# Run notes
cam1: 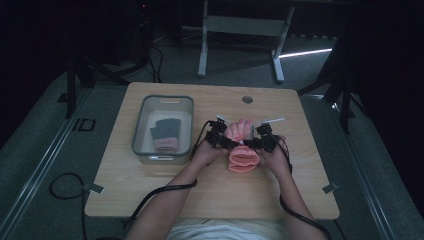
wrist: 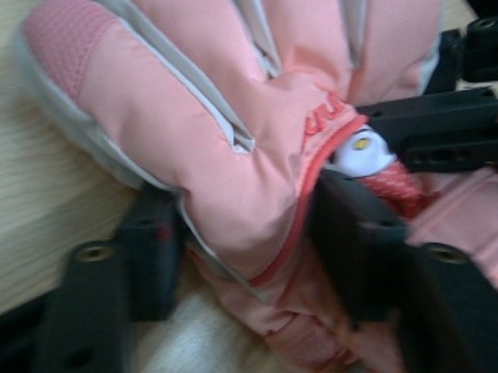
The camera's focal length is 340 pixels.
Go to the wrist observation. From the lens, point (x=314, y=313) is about 4 inches away.
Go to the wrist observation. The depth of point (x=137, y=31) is 3 inches.
